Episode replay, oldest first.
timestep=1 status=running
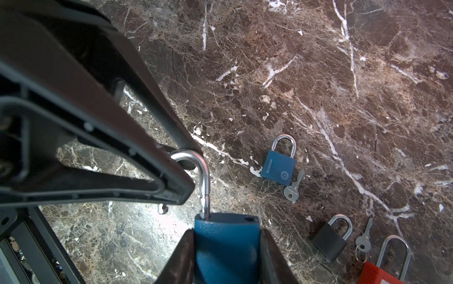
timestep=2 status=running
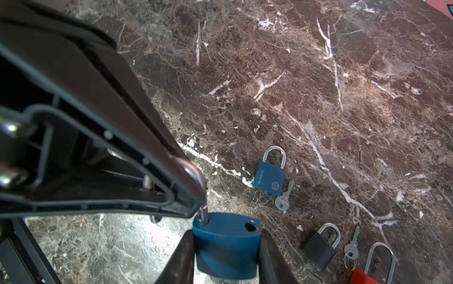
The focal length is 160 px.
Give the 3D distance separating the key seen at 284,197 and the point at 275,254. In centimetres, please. 16 centimeters
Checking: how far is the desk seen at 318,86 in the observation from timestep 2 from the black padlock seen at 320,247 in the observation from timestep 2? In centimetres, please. 22 centimeters
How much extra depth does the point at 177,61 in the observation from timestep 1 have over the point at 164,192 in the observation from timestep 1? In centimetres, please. 18 centimeters
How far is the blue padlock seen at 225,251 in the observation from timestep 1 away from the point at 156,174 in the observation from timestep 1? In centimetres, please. 5 centimeters
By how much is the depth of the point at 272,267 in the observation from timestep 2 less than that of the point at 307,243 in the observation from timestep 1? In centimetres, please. 14 centimeters
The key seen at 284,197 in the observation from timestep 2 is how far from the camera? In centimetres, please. 22 centimeters
